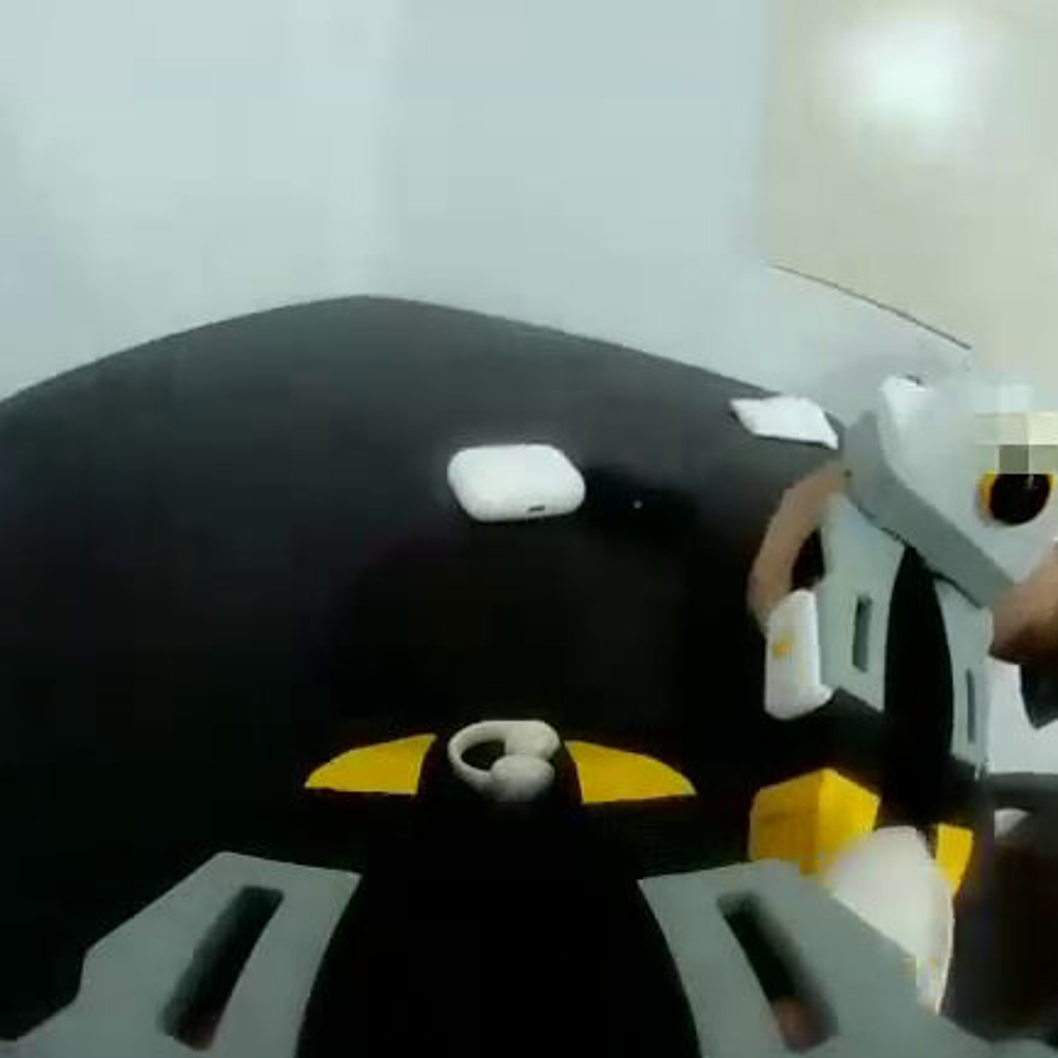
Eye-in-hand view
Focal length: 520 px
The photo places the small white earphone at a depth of 114mm.
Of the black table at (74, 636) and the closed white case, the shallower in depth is the black table.
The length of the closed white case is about 59mm.
